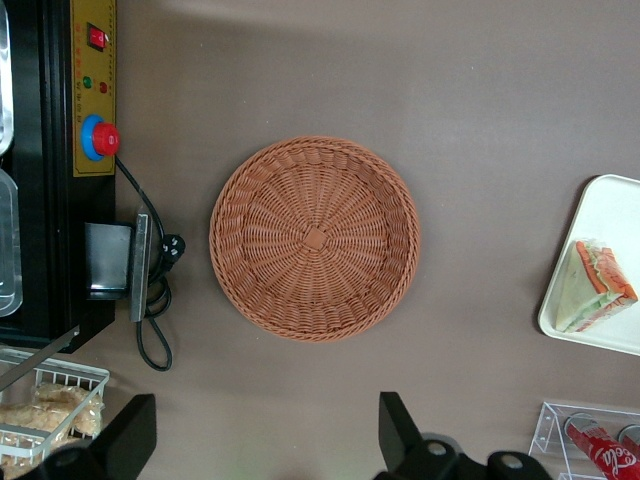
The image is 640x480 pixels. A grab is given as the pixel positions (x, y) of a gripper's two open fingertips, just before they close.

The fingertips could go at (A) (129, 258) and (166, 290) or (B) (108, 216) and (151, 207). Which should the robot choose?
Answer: A

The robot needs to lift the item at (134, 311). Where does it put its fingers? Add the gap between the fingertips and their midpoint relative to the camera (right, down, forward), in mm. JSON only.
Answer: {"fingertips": [[127, 271], [168, 262]], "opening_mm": 61, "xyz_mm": [-246, 31, 544]}

